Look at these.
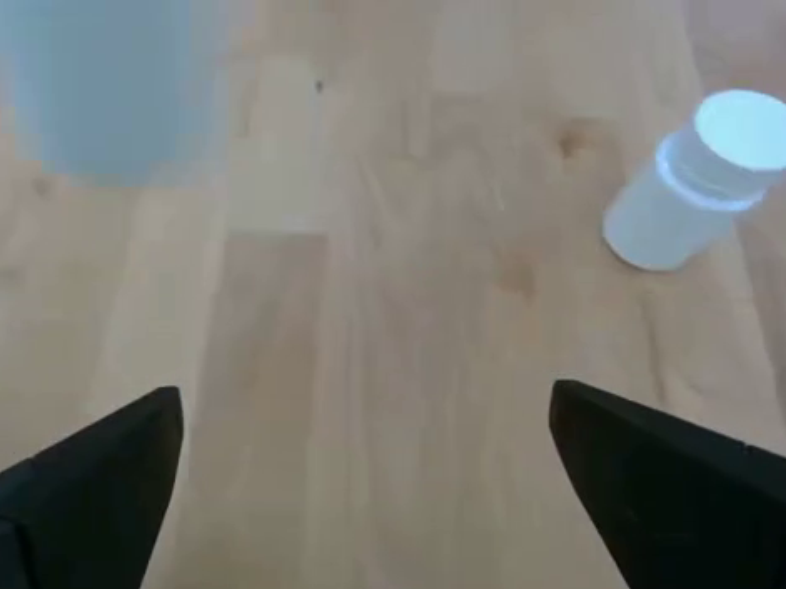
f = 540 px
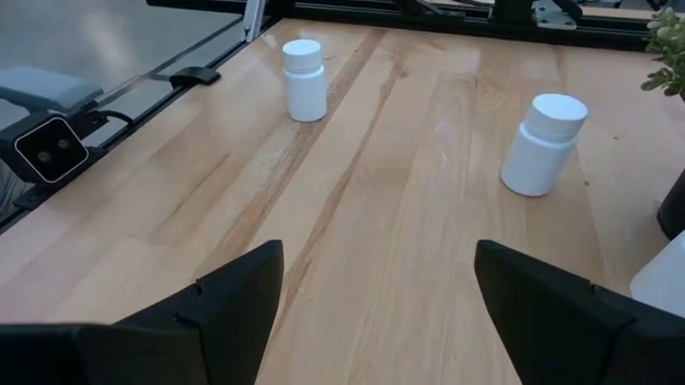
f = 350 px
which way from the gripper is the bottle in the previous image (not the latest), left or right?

right

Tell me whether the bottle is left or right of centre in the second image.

right

